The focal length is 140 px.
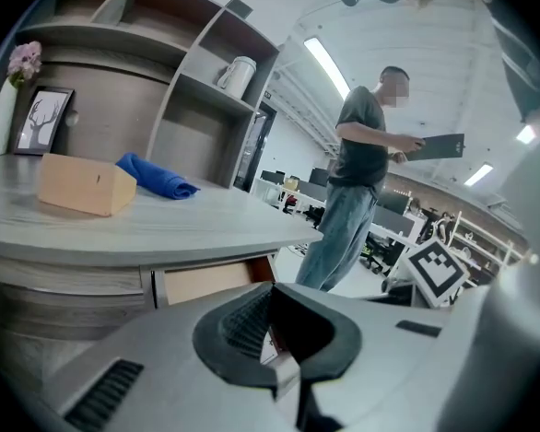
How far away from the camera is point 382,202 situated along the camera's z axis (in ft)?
5.423

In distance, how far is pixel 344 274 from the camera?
0.955 m

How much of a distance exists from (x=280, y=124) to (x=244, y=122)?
3764mm

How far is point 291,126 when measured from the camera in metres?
3.639

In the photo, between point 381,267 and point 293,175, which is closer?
point 381,267

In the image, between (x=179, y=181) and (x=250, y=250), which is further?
(x=179, y=181)

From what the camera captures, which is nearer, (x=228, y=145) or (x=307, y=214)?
(x=228, y=145)

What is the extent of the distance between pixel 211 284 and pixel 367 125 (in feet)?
2.936

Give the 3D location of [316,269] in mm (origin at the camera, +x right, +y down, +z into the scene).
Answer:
(282, 325, 792)

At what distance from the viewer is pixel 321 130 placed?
368.5 centimetres

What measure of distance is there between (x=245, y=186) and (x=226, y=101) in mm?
3485

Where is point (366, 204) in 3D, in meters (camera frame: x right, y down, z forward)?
(0.504, -0.057, 0.644)

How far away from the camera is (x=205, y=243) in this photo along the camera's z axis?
113mm

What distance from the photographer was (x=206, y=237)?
123 millimetres

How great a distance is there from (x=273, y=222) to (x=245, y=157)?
3.644m

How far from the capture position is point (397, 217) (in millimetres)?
1462

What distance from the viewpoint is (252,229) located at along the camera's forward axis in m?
0.181

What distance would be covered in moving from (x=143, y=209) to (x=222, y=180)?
1.217 feet

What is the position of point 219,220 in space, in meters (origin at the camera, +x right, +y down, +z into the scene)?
(-0.064, 0.006, 0.171)

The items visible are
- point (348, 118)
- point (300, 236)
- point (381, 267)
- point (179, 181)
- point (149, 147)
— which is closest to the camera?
point (179, 181)

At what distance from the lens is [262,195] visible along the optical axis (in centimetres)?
397.1

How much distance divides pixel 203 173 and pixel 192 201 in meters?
0.337

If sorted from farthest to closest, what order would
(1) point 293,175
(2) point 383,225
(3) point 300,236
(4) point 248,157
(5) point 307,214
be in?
(1) point 293,175, (4) point 248,157, (5) point 307,214, (2) point 383,225, (3) point 300,236
